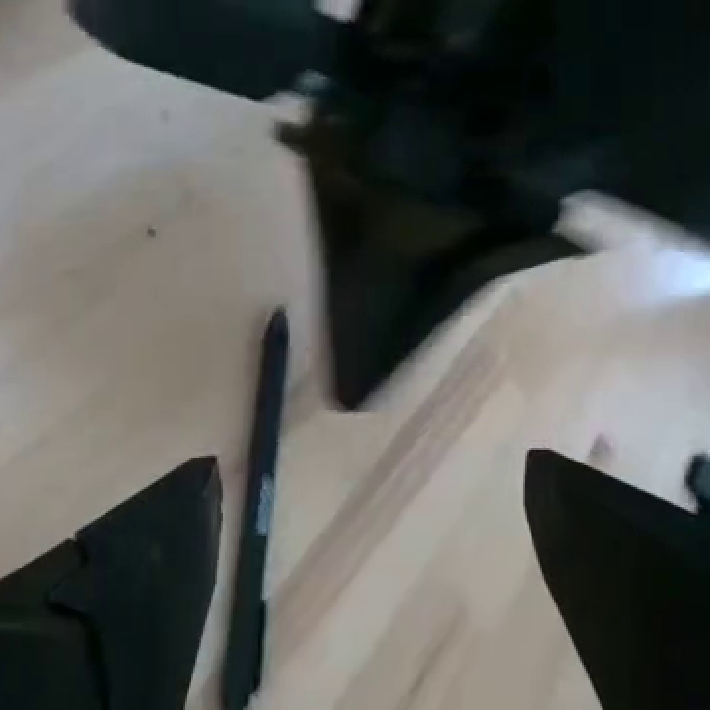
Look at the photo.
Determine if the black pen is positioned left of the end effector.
Yes.

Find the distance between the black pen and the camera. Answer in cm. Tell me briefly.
The depth is 21.1 centimeters.

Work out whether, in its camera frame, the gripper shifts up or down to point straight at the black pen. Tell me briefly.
Go down to aim at the black pen.

